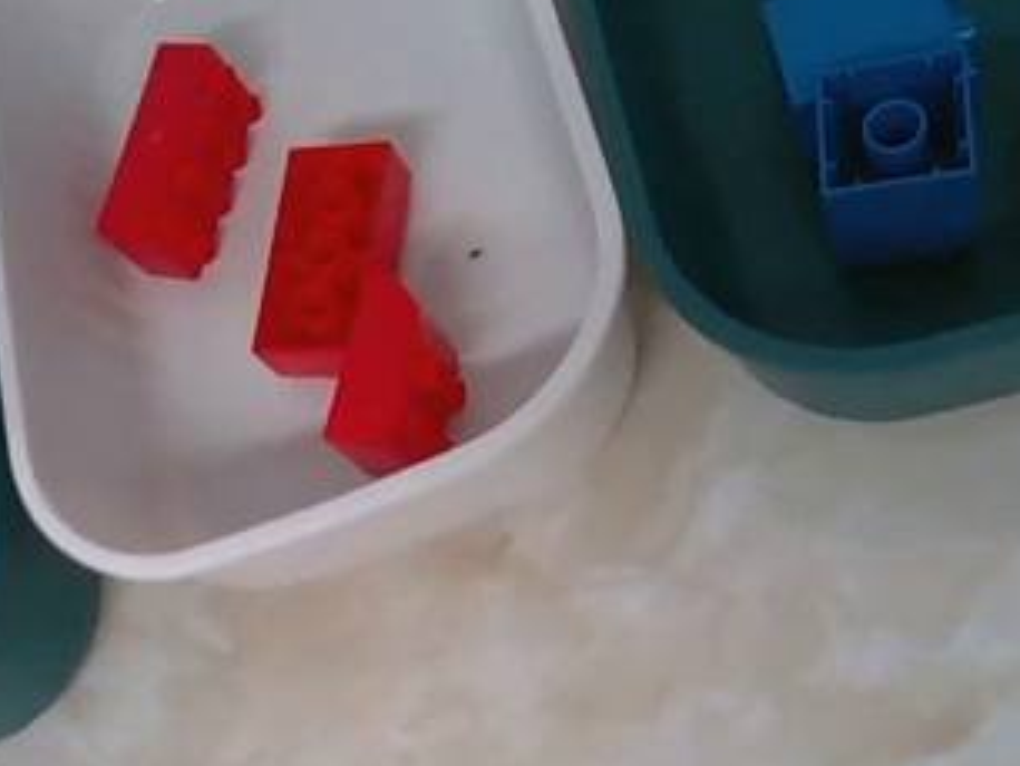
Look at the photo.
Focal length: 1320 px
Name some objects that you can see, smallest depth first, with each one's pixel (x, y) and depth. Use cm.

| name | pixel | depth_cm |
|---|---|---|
| blue toy brick | [894, 138] | 29.8 |
| red toy brick | [399, 396] | 33.4 |
| red toy brick | [342, 209] | 37.1 |
| red toy brick | [172, 188] | 38.8 |

